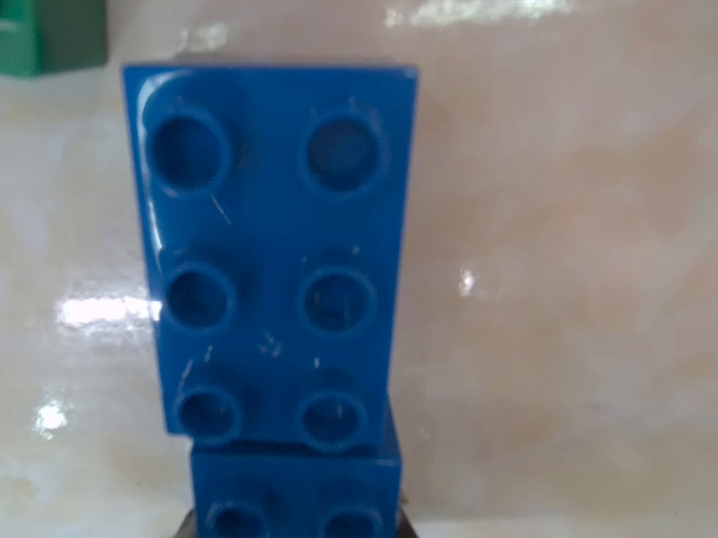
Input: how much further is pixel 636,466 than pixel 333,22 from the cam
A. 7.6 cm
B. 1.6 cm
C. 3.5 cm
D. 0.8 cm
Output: C
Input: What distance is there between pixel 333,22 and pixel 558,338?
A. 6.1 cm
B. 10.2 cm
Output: A
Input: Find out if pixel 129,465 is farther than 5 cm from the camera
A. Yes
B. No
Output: A
